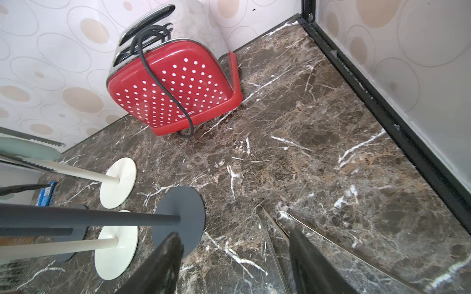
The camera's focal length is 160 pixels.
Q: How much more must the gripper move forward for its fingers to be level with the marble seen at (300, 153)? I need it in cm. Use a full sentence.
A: Looking down the gripper's axis, the fingertips are behind the marble seen at (300, 153) by 21.8 centimetres.
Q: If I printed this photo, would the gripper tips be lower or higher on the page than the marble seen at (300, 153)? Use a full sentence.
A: The gripper tips are lower in the photo.
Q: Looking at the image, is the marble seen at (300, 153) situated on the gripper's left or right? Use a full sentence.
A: From the hand's current position, the marble seen at (300, 153) is to the right.
